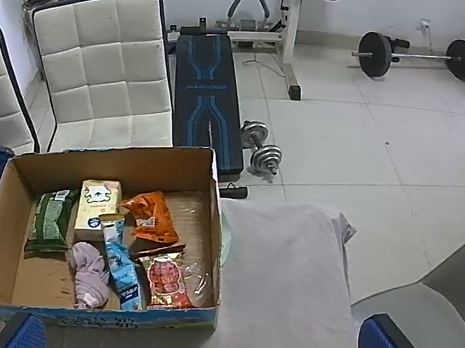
[request] Find a cream tissue pack. Give the pixel, then the depth in cm.
[reply] (96, 210), 58.8 cm
[request] the orange bag at (152, 216), width
[reply] Looks like 6.0 cm.
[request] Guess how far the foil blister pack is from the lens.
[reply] There isn't a foil blister pack in this view.
[request] At which pixel can you see a red packet, and how far away, in cm?
[reply] (168, 282), 53.6 cm
